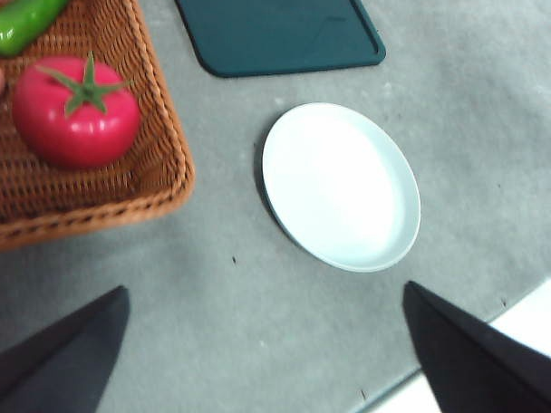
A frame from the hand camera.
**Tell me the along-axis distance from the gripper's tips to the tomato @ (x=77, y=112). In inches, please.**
6.7 inches

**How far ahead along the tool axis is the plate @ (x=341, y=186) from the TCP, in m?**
0.307 meters

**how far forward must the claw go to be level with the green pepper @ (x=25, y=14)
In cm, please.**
25.2 centimeters

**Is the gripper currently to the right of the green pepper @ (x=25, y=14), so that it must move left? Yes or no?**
yes

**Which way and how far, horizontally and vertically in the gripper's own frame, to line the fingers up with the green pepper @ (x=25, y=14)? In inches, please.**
7.6 inches to the left, 3.6 inches up

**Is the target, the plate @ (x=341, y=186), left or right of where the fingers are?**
right

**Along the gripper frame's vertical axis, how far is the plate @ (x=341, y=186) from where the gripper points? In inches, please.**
2.8 inches down

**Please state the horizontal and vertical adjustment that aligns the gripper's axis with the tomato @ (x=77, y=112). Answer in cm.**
12.7 centimeters to the left, 2.7 centimeters up

